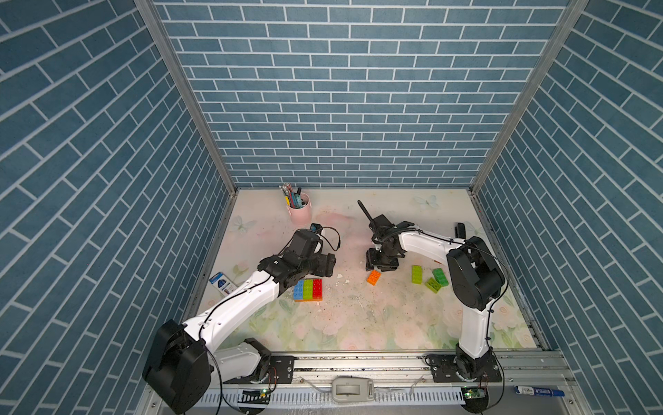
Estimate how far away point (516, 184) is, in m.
0.982
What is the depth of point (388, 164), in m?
1.161
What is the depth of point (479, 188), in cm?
124.9
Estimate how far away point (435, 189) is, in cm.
128.6
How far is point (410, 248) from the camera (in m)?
0.686
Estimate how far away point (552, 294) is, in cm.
81.8
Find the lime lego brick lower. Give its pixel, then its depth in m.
(416, 270), 0.951 m
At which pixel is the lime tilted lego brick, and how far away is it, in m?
(432, 284), 0.910 m
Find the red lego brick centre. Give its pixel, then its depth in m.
(318, 290), 0.875 m
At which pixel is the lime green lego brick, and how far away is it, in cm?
(308, 285), 88.5 cm
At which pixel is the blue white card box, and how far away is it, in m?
(224, 286), 0.906 m
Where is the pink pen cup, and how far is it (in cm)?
(301, 216), 106.4 cm
